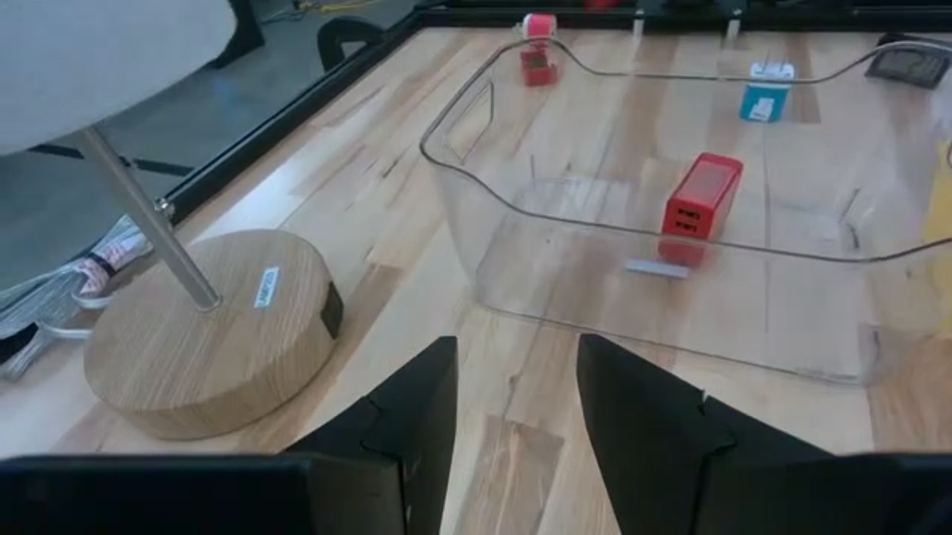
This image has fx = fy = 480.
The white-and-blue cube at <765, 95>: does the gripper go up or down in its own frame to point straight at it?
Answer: up
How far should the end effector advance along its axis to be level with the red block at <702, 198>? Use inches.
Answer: ~7.4 inches
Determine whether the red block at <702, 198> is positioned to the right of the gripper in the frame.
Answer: yes
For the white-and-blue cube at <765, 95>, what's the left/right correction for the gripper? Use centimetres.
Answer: right 23.9 centimetres
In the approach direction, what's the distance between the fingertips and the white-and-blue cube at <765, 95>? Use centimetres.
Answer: ~35.0 centimetres
